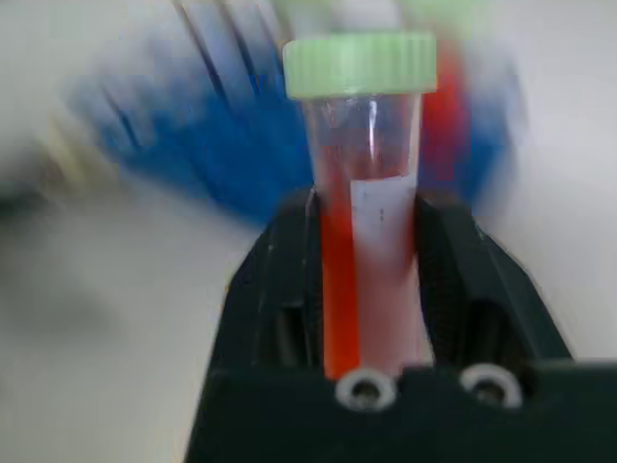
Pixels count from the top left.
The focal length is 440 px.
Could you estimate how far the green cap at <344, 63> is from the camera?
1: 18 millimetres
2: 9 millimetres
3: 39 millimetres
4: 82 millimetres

4

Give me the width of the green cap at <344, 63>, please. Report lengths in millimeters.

11 millimetres.

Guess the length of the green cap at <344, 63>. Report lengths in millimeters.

30 millimetres.

